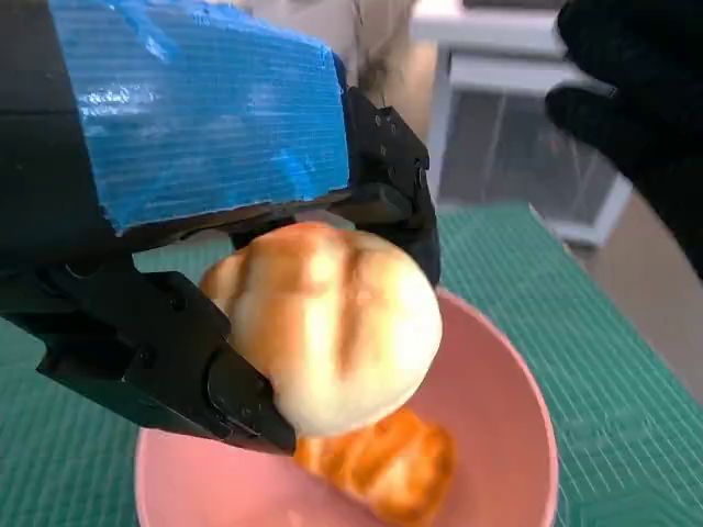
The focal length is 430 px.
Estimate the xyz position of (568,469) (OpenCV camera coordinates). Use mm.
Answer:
(140, 130, 273)

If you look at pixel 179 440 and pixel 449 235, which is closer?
pixel 179 440

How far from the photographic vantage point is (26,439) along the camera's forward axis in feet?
0.968

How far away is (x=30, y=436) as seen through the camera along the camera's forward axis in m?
0.296

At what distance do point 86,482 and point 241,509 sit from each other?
122mm

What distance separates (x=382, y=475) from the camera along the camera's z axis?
0.221 m

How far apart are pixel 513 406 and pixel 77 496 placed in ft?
0.887

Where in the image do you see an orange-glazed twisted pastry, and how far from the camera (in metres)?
(386, 467), 0.223 metres

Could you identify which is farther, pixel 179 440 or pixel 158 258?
pixel 158 258

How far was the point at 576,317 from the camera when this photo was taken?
362 mm

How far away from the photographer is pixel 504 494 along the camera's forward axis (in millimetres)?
206

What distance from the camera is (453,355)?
264mm

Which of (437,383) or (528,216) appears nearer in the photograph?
(437,383)

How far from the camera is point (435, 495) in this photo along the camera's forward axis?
223 mm

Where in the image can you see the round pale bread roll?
(330, 328)

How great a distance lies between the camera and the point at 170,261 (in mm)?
428

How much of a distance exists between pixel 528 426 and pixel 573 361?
146 millimetres

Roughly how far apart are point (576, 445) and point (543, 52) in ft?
2.504

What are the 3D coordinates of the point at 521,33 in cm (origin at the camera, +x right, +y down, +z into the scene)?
(31.7, -43.1, 79.0)
